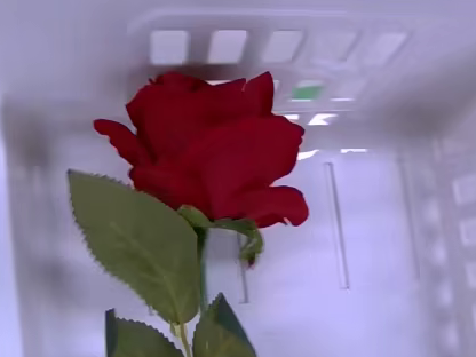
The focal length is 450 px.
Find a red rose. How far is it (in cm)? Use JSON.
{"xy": [231, 149], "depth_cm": 19.6}
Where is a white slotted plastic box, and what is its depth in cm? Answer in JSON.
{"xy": [409, 288], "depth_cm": 26.8}
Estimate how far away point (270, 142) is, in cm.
20.2
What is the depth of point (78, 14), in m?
0.160
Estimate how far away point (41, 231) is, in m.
0.230
